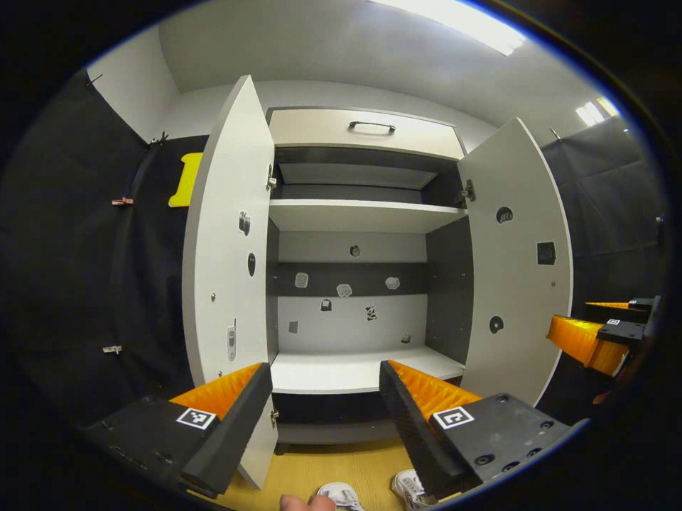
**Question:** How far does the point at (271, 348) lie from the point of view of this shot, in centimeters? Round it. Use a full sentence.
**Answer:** From the lens, the point at (271, 348) is about 54 cm away.

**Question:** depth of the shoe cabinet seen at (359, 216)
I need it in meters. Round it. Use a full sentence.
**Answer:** In camera coordinates, the shoe cabinet seen at (359, 216) has a depth of 0.57 m.

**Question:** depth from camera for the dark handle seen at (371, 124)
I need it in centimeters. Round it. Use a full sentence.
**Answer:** In this image, the depth of the dark handle seen at (371, 124) is roughly 51 cm.

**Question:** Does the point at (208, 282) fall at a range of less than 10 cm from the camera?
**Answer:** no

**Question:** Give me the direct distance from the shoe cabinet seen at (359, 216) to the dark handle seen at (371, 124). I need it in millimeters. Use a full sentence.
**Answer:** The 3D distance between the shoe cabinet seen at (359, 216) and the dark handle seen at (371, 124) comes to 292 mm.

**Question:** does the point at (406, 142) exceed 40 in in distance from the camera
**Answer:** no

